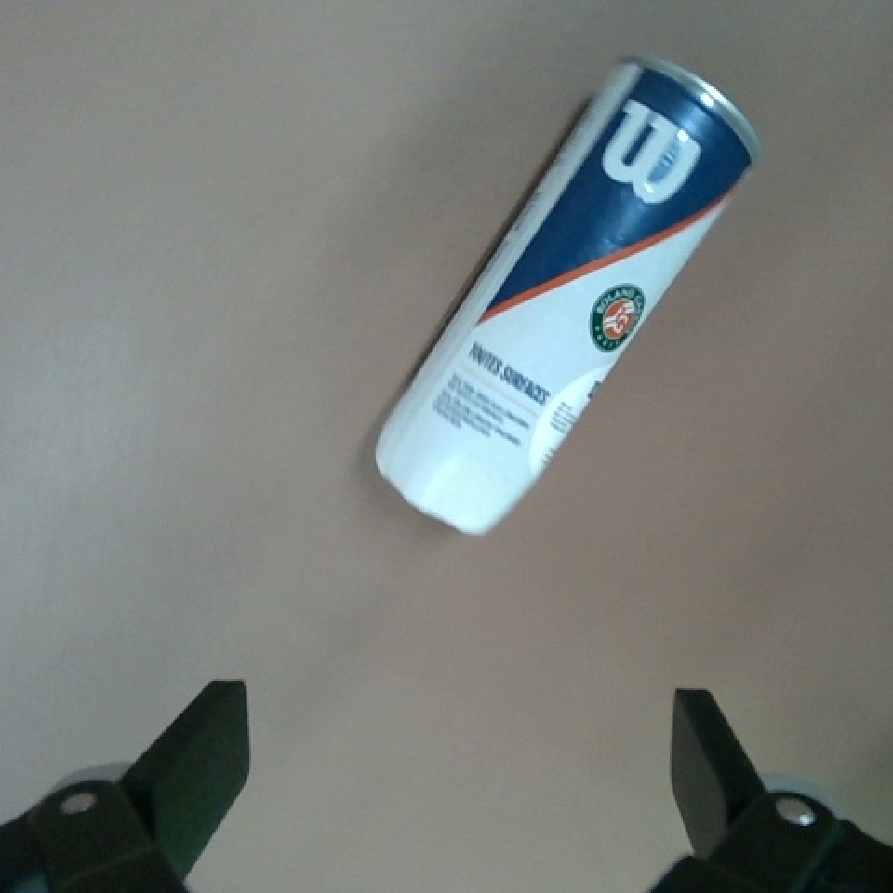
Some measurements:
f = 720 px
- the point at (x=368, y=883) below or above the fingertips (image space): below
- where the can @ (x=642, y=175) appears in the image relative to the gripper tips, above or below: above
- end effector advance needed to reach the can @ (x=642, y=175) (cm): 14.2
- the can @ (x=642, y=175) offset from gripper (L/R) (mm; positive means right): 65
